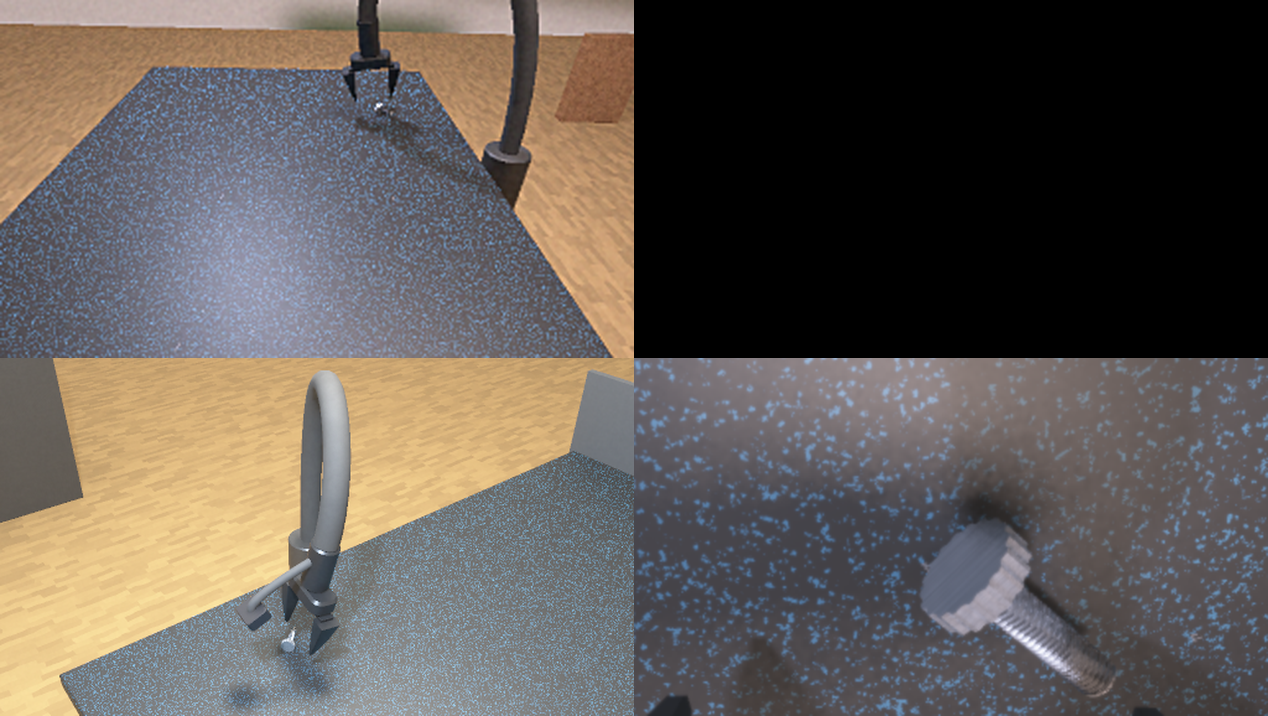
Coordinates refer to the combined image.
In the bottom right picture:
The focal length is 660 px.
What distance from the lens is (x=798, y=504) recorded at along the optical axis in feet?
0.435

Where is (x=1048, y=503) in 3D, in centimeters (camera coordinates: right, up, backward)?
(2.0, 0.7, -14.5)

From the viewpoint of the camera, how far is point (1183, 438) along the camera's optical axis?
5.69 inches

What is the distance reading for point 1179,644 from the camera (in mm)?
170

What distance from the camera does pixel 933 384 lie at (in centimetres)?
12.8

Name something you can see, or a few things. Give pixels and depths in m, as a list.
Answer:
- bolt (990, 585): 0.123 m

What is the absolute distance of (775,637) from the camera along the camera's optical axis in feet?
0.477

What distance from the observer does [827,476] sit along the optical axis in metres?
0.131

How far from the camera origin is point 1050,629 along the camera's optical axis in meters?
0.141

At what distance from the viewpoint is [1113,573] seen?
0.514ft

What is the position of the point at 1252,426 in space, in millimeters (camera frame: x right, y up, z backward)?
(63, 23, -147)
